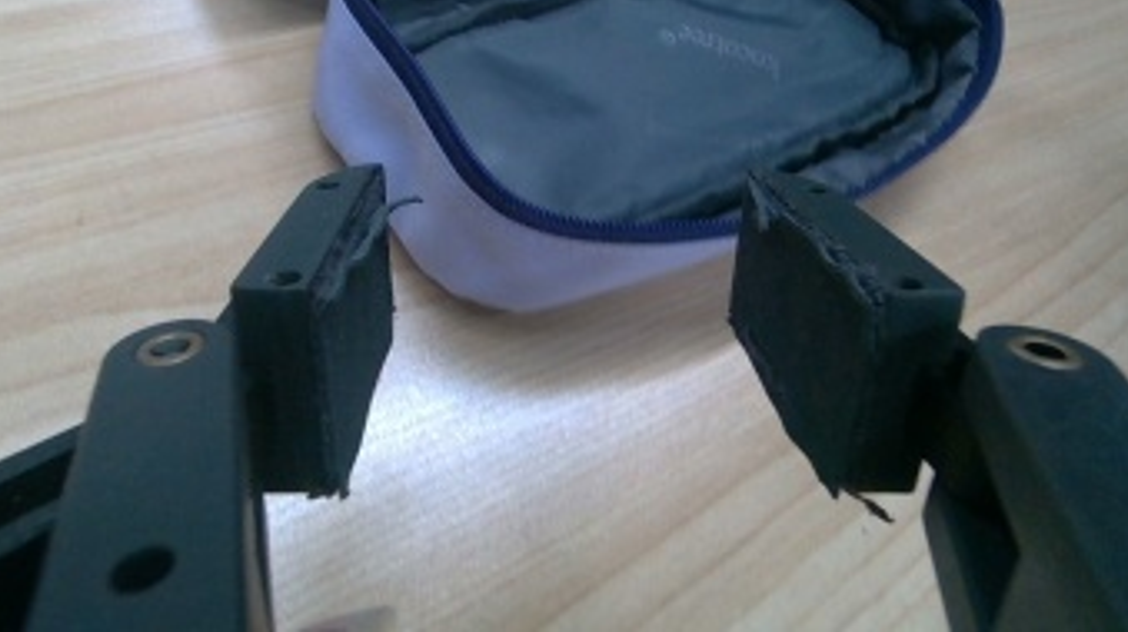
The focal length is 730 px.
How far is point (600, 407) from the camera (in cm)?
17.9
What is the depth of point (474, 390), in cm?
17.4
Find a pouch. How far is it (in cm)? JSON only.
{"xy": [643, 14], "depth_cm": 25.4}
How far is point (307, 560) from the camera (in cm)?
14.7
